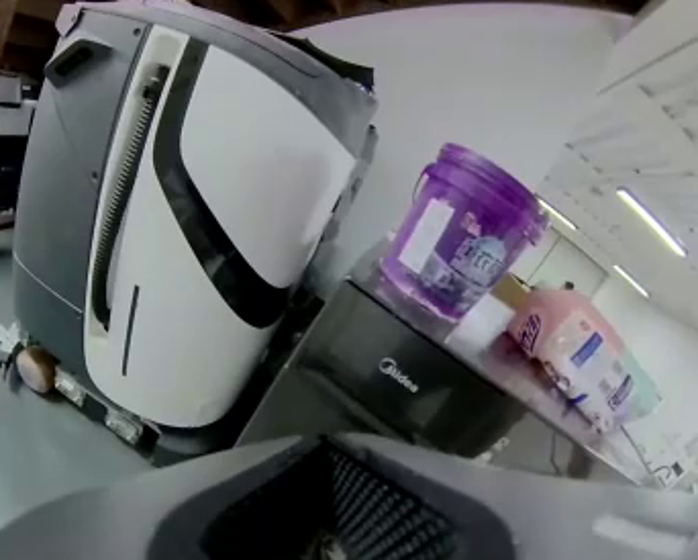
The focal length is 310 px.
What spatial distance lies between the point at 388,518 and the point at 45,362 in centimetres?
101.4

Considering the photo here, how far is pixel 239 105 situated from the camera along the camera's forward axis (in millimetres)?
396

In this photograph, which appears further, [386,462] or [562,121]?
[562,121]

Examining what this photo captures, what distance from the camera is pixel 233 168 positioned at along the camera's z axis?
0.433m

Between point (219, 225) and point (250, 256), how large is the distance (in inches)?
2.90

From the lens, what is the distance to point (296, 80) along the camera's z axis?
40.8 centimetres

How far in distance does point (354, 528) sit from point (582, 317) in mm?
485

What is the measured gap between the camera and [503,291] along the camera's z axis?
1193mm

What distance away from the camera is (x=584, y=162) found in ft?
10.691

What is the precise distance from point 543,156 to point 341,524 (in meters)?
1.836

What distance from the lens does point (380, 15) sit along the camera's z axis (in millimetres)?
1349

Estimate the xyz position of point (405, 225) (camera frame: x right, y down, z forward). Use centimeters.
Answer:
(7.1, -6.8, 38.7)

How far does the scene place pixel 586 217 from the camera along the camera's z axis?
14.130 ft

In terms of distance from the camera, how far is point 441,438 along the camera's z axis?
0.991ft

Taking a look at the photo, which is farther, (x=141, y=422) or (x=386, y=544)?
(x=141, y=422)

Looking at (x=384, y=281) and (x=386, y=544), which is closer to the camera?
(x=386, y=544)

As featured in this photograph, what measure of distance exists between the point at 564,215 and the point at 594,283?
1.922m

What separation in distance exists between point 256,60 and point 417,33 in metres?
1.448

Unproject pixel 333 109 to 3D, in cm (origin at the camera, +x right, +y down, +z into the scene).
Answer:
(-2.0, -27.2, 45.4)

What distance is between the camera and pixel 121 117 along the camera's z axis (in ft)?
1.247

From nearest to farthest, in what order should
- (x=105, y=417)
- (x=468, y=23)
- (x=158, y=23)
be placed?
(x=158, y=23)
(x=105, y=417)
(x=468, y=23)

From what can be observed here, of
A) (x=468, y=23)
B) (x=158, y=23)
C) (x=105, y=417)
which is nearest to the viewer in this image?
(x=158, y=23)

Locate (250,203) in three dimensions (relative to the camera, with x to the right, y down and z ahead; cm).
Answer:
(-15.5, -12.3, 46.2)
